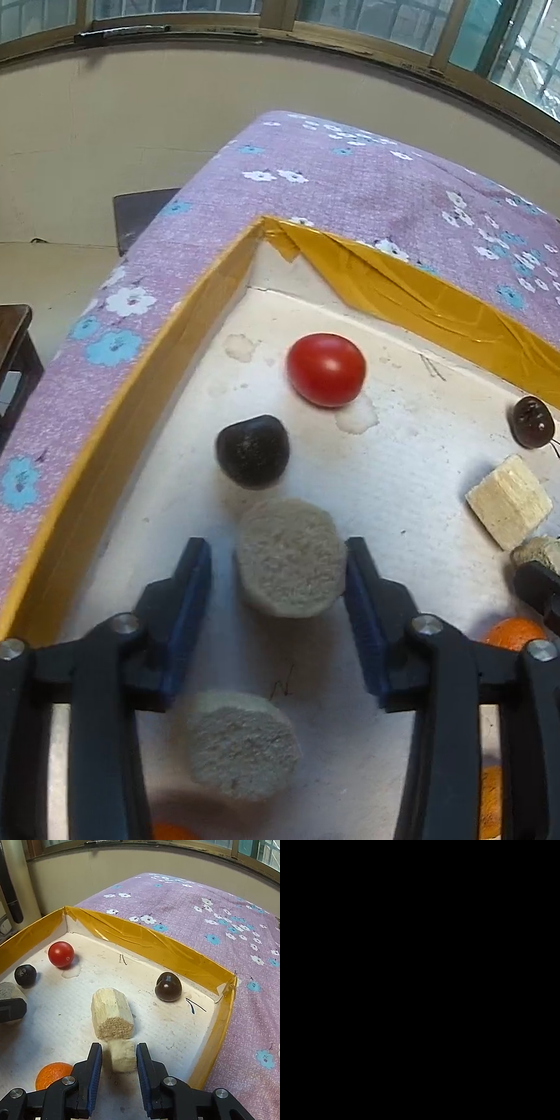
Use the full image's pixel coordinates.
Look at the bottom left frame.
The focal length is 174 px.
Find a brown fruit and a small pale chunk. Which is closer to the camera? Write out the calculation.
Brown fruit: pixel (168, 987), depth ≈ 14.9 cm
Small pale chunk: pixel (122, 1057), depth ≈ 10.7 cm
Compare the depths: 10.7 < 14.9
Answer: small pale chunk
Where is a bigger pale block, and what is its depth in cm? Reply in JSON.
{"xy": [112, 1014], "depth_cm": 12.0}
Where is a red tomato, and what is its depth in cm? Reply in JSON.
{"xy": [61, 954], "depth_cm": 17.2}
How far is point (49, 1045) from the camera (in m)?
0.138
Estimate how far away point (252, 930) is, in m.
0.253
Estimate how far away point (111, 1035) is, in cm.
13.0
